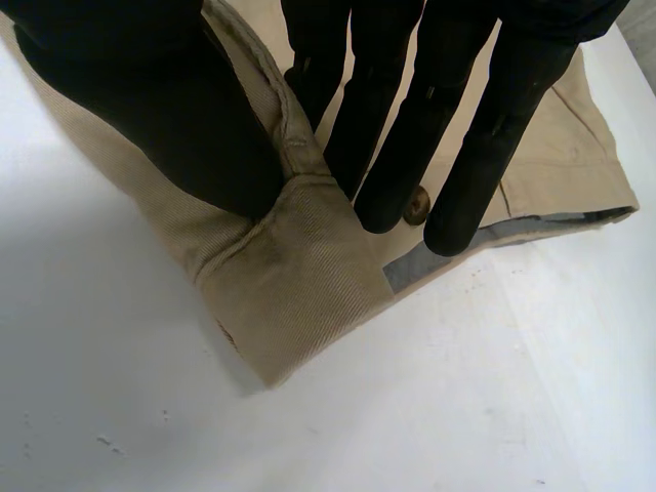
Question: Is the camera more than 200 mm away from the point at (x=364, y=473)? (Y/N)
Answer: N.

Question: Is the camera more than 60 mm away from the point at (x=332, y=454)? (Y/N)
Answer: Y.

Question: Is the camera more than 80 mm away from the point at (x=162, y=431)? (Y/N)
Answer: Y.

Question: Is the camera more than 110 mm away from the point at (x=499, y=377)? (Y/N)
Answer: Y.

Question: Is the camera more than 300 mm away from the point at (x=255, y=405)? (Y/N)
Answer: N.

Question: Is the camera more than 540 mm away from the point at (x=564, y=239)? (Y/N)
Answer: N.

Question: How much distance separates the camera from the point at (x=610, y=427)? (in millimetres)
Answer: 241 mm.

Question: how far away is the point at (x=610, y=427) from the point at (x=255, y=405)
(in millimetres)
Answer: 228 mm.

